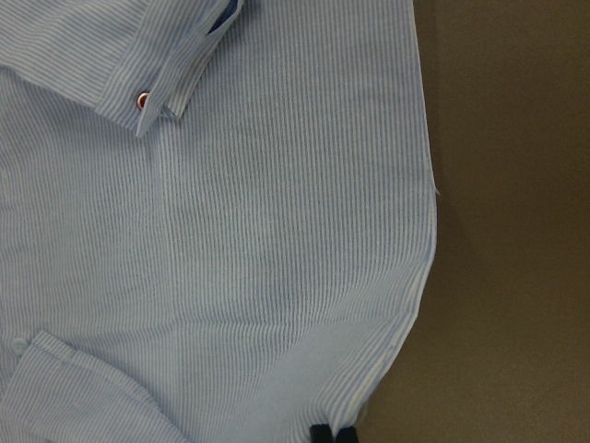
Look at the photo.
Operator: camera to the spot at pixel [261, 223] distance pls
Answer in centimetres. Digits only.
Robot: 24.6
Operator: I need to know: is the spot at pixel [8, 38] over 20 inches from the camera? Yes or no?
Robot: No
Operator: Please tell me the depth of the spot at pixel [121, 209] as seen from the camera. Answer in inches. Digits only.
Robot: 10.4
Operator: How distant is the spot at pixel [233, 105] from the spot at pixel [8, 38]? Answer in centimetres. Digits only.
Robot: 14.5
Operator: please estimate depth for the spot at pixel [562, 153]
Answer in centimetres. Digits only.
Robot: 21.4
